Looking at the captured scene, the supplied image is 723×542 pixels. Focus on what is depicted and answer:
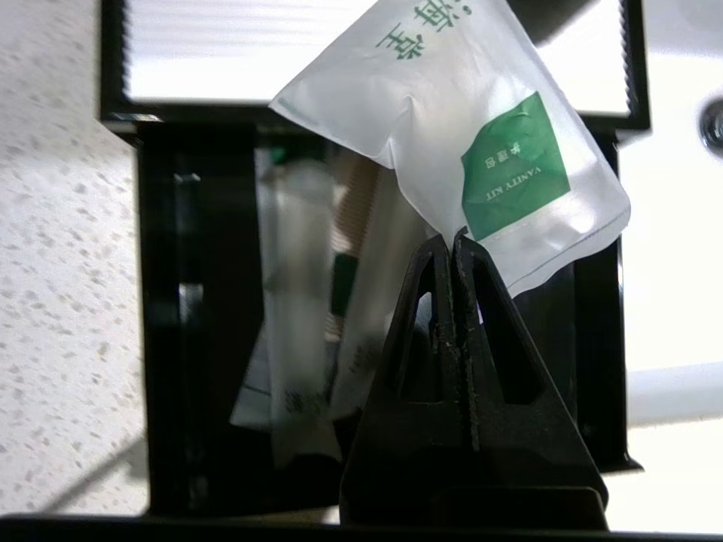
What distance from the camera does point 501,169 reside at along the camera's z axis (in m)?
0.13

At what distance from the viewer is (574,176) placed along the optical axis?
0.13 m

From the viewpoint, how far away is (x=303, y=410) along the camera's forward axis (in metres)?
0.23

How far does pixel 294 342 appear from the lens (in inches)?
8.81

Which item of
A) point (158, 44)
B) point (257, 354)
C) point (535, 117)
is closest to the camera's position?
point (535, 117)

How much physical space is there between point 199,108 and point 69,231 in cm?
10.1

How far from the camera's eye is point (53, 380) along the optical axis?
0.24 m

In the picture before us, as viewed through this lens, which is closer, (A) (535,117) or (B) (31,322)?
(A) (535,117)

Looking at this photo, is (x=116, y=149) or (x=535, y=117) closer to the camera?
(x=535, y=117)

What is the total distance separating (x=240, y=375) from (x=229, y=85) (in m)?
0.13

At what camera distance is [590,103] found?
213 mm

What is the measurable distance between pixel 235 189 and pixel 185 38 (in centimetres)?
7.1

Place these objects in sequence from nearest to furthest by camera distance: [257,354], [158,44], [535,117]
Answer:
[535,117]
[158,44]
[257,354]

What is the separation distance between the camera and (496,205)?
134 millimetres

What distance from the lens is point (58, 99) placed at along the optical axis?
0.25 m

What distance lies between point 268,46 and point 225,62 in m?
0.02

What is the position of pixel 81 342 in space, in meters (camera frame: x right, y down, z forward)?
(-0.130, 0.033, 0.241)

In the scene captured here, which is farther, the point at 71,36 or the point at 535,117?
the point at 71,36

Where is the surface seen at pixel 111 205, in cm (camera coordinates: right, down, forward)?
(-11.8, -3.1, 24.6)

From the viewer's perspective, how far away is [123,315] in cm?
24.3

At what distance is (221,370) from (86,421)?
0.217 feet

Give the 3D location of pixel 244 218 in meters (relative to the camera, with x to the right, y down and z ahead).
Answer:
(-0.056, -0.026, 0.244)

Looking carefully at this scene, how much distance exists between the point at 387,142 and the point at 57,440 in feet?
0.70
